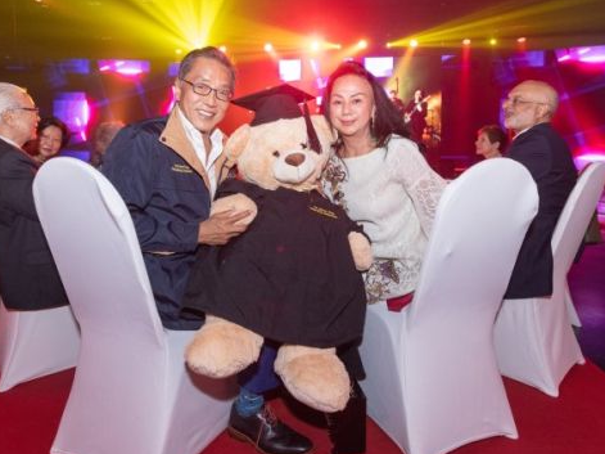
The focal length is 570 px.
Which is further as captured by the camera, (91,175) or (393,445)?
(393,445)

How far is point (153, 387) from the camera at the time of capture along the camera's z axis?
178cm

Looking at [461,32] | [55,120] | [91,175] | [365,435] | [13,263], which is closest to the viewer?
[91,175]

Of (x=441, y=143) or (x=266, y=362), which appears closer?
(x=266, y=362)

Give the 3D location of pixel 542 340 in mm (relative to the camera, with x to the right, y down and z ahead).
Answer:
(1078, 510, 2659)

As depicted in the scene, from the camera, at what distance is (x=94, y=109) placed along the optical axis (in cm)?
1477

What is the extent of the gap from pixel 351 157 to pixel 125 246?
1.01 m

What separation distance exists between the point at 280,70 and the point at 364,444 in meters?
12.9

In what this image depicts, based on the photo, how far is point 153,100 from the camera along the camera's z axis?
14.8 metres

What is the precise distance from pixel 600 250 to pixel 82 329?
619 cm

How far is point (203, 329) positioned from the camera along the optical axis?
5.70ft

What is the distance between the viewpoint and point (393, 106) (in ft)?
7.35

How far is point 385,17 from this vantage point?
11.7 metres

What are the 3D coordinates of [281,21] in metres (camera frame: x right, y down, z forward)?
(-0.44, -4.28, 11.95)

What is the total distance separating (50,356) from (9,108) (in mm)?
1231

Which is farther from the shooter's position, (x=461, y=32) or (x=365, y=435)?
(x=461, y=32)

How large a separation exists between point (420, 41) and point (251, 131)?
42.3 ft

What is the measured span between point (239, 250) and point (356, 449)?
80 cm

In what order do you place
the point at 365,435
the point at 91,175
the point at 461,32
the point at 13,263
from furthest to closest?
the point at 461,32 → the point at 13,263 → the point at 365,435 → the point at 91,175

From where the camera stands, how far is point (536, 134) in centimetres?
284

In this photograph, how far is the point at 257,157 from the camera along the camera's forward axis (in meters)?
1.95

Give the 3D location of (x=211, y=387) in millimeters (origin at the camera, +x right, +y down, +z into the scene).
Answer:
(-326, 573, 2020)

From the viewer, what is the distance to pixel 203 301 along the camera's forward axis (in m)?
1.79
